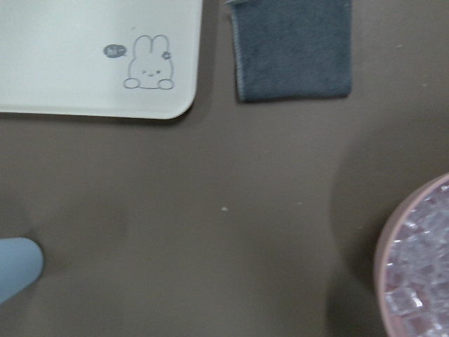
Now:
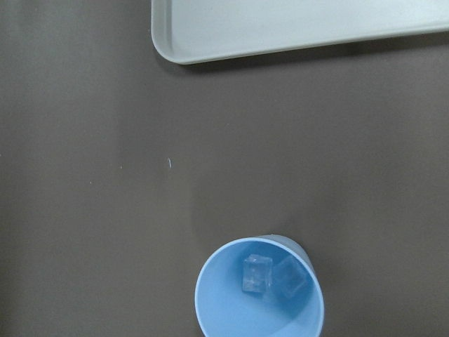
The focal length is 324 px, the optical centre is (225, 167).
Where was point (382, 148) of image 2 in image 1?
[96, 185]
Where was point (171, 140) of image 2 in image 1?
out of view
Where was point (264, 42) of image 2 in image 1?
[32, 103]
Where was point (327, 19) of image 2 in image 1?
[72, 95]
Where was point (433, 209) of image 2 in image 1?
[119, 226]
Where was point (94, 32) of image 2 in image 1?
out of view
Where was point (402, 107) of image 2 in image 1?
[109, 160]
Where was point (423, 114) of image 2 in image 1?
[120, 166]
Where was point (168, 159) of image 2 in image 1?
out of view
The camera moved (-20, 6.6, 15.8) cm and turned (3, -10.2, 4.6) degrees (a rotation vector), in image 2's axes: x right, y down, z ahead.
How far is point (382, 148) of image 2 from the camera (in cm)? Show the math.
Match in image 1: (96, 185)
Lens distortion: small
With the camera's turn undone = (96, 185) rotated by (-3, 10.2, -4.6) degrees = (161, 208)
Parallax in x = 161 - 382 = -221 px
Pixels from centre = 161 - 225 = -64 px
Depth = (focal length * move right - pixels from centre * move ahead) / parallax = (324 * (-20) - (-64) * 15.8) / (-221) = (-6480 - (-1011.2)) / (-221) = -5468.8 / (-221) = 24.7 cm
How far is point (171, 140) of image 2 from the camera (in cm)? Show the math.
Match in image 1: out of view, so can't triangulate
Estimated depth ~ 30.0 cm
